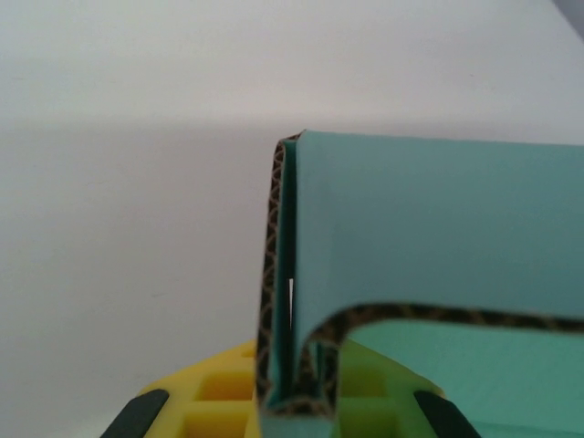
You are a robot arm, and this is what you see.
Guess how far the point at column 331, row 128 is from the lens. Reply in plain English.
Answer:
From the viewpoint of this photo, the point at column 331, row 128 is 26.8 centimetres away.
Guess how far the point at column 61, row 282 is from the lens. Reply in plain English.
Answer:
From the viewpoint of this photo, the point at column 61, row 282 is 16.4 centimetres away.
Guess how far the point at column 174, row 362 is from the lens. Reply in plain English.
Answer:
From the viewpoint of this photo, the point at column 174, row 362 is 16.7 centimetres away.
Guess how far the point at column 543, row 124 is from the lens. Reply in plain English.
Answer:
From the viewpoint of this photo, the point at column 543, row 124 is 38.7 centimetres away.
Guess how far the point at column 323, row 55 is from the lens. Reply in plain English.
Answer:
From the viewpoint of this photo, the point at column 323, row 55 is 30.1 centimetres away.
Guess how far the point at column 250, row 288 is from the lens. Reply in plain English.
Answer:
From the viewpoint of this photo, the point at column 250, row 288 is 19.4 centimetres away.
